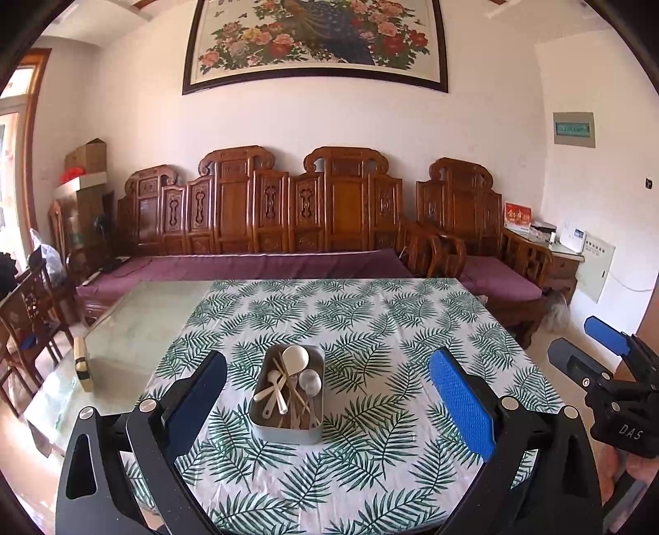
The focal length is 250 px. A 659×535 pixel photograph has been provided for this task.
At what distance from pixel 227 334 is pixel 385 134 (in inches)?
56.79

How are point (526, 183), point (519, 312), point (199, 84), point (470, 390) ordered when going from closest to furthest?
point (470, 390)
point (519, 312)
point (199, 84)
point (526, 183)

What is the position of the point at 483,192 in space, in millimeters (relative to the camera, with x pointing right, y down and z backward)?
(1078, -610, -1454)

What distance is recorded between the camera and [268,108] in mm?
1287

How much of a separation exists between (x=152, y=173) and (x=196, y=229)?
582mm

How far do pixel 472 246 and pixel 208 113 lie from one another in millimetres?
1996

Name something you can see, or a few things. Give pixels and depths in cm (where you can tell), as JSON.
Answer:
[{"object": "small yellow block", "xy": [82, 365]}, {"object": "grey metal tray", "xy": [264, 429], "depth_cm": 33.7}, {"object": "leaf-print tablecloth", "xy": [370, 330], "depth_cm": 65.6}, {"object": "bare glass tabletop", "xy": [135, 330]}, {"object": "metal spoon", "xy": [310, 381], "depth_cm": 47.4}, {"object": "carved wooden sofa", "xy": [288, 222], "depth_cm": 148.7}]

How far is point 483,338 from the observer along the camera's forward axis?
23.76 inches

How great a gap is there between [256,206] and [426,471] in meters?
1.515

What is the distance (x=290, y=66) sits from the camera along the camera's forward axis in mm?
1154

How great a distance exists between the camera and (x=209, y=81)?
1.149m

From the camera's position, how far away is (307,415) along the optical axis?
0.411 meters

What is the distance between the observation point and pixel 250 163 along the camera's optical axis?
1393 millimetres

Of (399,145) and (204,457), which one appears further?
(399,145)

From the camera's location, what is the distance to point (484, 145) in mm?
1367

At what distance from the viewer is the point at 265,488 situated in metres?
0.276

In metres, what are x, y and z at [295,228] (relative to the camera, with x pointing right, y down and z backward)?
(-0.200, -0.313, -1.497)

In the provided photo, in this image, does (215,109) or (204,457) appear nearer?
(204,457)
